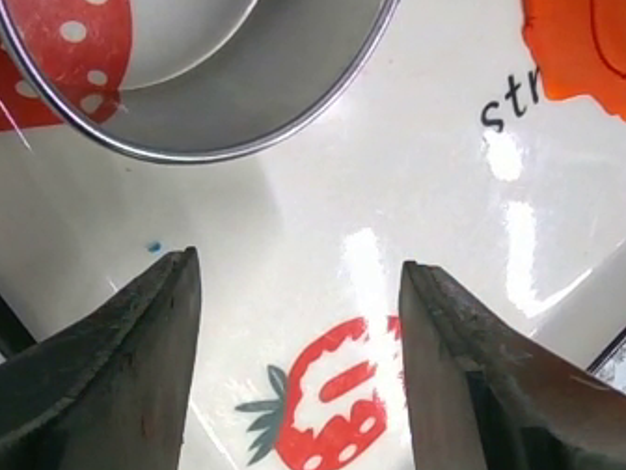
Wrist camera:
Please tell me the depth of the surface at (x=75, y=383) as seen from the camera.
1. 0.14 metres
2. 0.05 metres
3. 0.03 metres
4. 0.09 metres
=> 4.
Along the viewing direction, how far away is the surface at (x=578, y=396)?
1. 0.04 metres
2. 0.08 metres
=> 2.
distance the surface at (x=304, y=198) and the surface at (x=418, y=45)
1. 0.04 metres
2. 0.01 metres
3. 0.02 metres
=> 1.
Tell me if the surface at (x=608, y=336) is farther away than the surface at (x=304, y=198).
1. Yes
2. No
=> 1.
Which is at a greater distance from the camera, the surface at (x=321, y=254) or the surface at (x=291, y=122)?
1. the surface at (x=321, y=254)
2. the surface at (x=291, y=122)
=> 1.
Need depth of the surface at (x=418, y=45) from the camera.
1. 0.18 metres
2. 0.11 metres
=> 1.
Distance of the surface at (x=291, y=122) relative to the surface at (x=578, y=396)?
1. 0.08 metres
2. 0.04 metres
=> 1.
